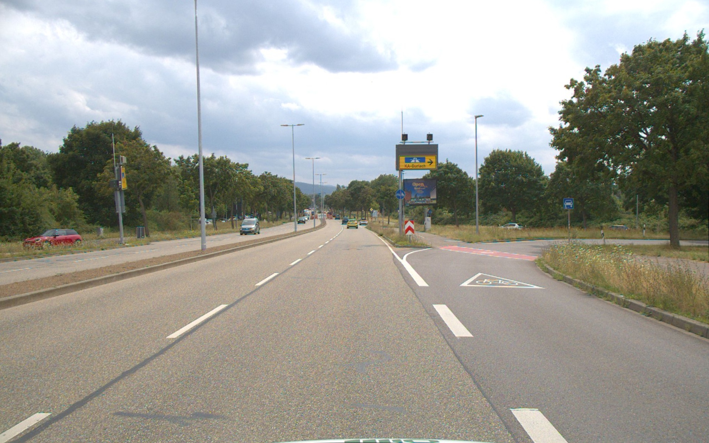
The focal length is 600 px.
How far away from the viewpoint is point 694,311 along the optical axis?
360 inches

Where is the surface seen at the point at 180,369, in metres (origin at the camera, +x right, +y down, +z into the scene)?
(-1.81, 1.46, 6.02)

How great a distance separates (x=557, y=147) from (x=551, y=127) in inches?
64.2

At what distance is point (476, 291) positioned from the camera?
509 inches

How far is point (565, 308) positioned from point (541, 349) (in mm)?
3659

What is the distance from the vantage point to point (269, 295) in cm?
1188

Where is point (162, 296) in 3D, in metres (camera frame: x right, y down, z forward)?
(-3.85, 1.46, 11.57)

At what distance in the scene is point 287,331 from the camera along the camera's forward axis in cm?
806

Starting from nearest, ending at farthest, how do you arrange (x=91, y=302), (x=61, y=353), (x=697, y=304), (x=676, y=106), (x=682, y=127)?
(x=61, y=353) → (x=697, y=304) → (x=91, y=302) → (x=676, y=106) → (x=682, y=127)

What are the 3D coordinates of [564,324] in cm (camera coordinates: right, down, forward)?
(305, 152, 891)

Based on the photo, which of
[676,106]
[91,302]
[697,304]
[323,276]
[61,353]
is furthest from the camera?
[676,106]

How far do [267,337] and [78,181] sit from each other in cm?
6308

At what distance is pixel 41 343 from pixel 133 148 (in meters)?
52.0

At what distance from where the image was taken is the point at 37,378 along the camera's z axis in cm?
569

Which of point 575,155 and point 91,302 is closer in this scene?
point 91,302

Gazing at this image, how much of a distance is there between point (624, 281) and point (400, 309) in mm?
5123

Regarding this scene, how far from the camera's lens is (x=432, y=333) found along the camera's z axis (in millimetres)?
8010

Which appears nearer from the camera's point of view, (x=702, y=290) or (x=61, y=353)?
(x=61, y=353)

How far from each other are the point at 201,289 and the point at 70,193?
51524 mm

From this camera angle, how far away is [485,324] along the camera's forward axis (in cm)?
875

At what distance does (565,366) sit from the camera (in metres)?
6.21

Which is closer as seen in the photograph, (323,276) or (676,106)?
(323,276)

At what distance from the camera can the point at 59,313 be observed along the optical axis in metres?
9.53
